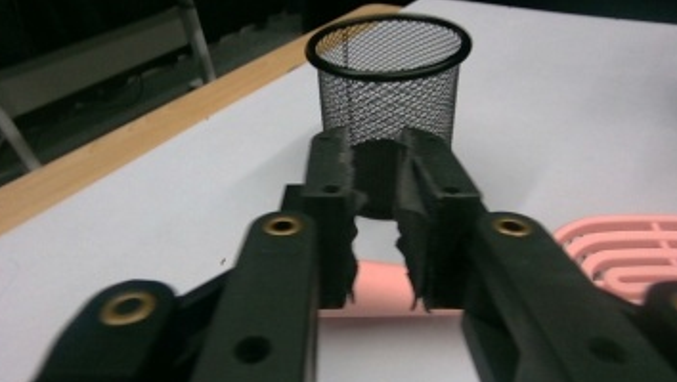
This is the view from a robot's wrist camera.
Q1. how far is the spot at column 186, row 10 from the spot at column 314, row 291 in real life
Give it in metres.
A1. 1.843 metres

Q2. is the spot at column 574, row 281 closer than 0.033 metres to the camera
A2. No

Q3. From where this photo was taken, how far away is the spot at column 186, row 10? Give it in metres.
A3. 1.642 metres

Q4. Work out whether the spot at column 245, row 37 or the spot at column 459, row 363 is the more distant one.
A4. The spot at column 245, row 37

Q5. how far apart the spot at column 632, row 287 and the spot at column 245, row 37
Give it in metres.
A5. 2.160 metres

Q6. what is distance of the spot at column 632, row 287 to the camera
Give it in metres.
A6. 0.167 metres

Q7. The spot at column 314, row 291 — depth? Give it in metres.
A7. 0.067 metres

